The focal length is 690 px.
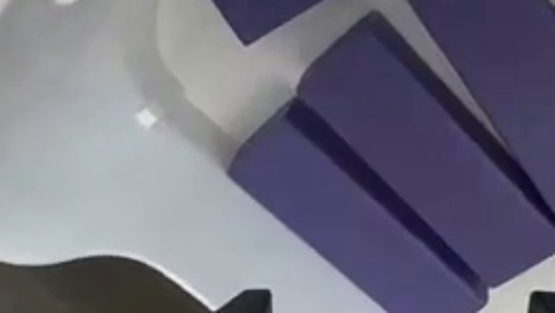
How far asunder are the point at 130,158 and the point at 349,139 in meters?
0.052

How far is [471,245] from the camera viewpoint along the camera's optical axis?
17.4 cm

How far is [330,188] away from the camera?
17.6cm

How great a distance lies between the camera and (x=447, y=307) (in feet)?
0.602

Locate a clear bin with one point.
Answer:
(47,54)

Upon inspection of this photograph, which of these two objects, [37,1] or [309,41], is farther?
[309,41]

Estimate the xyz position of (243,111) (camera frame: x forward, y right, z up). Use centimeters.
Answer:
(18.8, -0.8, 1.2)

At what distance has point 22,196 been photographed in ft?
0.426

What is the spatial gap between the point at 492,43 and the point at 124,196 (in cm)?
8.8

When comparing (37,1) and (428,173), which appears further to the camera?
(428,173)

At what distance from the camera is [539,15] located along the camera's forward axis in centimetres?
14.8

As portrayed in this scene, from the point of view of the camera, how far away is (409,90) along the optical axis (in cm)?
16.0

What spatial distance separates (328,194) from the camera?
0.177 meters

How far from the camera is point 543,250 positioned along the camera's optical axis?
0.169m

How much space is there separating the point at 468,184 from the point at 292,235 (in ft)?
0.161

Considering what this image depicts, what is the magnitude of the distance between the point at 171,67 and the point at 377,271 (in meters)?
0.077

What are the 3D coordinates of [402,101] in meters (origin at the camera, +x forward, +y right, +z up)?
(0.161, 0.030, 0.013)
